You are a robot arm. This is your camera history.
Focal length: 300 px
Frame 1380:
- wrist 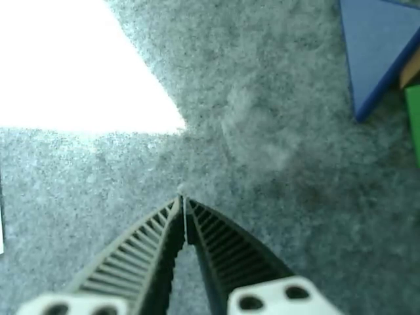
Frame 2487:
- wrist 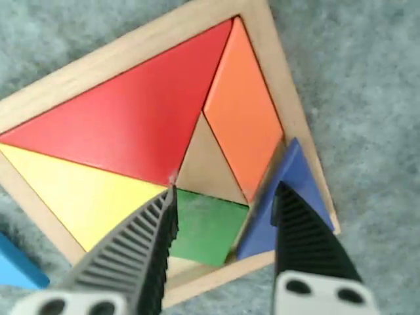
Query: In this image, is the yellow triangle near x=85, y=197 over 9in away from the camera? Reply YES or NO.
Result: NO
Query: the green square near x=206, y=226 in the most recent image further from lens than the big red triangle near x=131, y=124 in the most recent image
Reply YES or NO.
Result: YES
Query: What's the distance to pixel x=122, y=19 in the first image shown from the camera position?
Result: approx. 7.3in
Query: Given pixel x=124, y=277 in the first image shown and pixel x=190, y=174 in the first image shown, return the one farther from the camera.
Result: pixel x=190, y=174 in the first image shown
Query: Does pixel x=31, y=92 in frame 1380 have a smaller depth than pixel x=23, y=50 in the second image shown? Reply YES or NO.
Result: NO
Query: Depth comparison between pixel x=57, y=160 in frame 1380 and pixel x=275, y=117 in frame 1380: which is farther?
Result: pixel x=57, y=160 in frame 1380
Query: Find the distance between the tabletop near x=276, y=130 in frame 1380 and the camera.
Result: approx. 5.6in
